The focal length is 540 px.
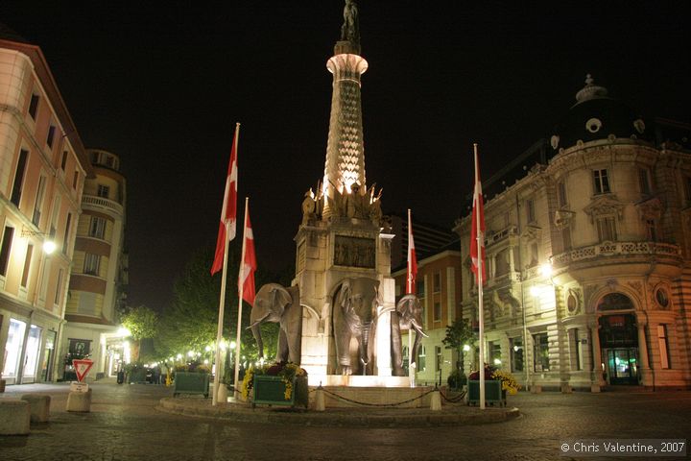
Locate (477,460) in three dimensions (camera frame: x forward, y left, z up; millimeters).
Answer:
(7938, -1946, -3390)

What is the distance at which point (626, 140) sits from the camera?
4047 centimetres

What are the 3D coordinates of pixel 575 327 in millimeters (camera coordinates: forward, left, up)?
(40625, -17349, -7352)

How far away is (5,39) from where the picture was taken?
1019 inches

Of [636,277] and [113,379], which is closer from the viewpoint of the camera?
[636,277]

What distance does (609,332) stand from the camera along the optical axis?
38.9m

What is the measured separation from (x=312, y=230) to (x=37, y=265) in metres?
22.2

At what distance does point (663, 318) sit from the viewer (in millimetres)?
37312

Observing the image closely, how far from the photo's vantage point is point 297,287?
1878cm

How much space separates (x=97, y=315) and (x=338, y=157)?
3405 centimetres

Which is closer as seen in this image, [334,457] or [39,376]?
[334,457]

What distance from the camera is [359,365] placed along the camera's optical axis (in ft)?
58.3

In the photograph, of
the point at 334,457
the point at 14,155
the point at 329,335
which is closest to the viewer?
the point at 334,457

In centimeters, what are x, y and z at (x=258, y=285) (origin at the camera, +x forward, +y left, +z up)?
(4481, 723, -459)

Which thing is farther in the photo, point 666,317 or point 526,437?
point 666,317

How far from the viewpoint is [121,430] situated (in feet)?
35.2

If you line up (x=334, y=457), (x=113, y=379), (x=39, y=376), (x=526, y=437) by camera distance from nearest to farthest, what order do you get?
(x=334, y=457) → (x=526, y=437) → (x=39, y=376) → (x=113, y=379)

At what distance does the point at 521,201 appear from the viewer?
50062 millimetres

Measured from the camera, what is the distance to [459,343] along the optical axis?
50719 millimetres

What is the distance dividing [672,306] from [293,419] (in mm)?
34877

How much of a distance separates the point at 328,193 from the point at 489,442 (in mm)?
11687

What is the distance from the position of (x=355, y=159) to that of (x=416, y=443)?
1263 cm

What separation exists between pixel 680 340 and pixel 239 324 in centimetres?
3293
